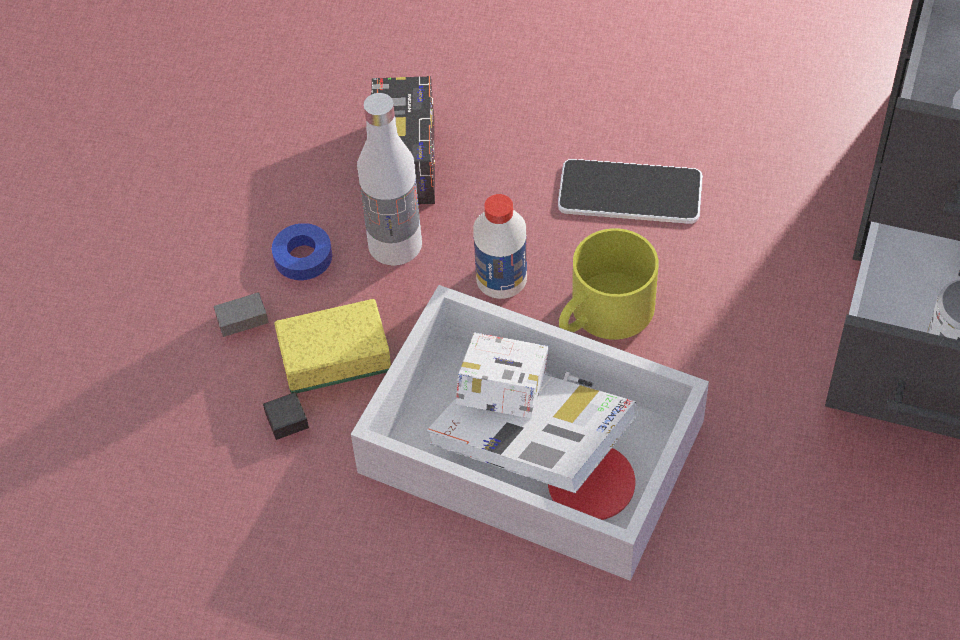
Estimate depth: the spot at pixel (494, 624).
Its depth is about 169 centimetres.

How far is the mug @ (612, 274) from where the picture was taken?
Looks like 192 centimetres.

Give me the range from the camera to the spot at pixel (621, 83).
209 centimetres from the camera.

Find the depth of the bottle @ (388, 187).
About 183 centimetres from the camera.

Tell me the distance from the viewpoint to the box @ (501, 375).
About 174 centimetres from the camera.

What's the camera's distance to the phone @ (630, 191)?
It's roughly 198 centimetres from the lens.

